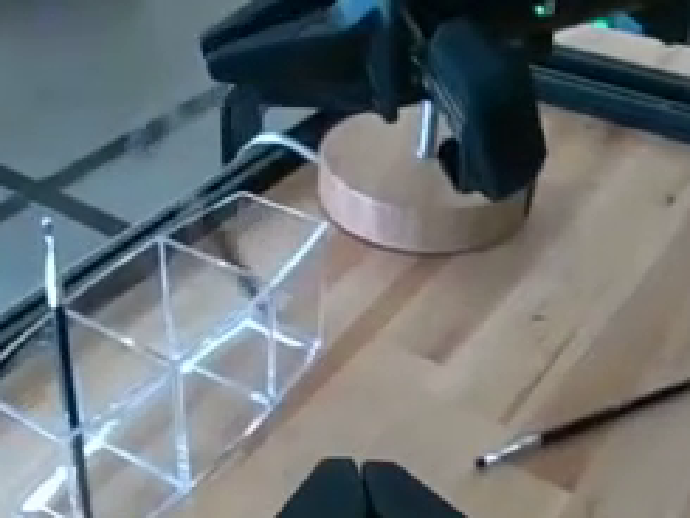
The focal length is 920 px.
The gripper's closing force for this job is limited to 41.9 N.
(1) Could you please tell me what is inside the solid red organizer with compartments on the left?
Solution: The organizer is actually clear and see-through rather than solid red, and a thin dark-handled tool stands in it.
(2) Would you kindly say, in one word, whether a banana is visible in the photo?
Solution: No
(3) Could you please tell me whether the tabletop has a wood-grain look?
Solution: Yes, it does.
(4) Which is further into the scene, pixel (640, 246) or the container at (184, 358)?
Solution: pixel (640, 246)
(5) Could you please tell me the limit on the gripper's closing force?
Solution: The gripper's closing force is limited to 41.9 N.
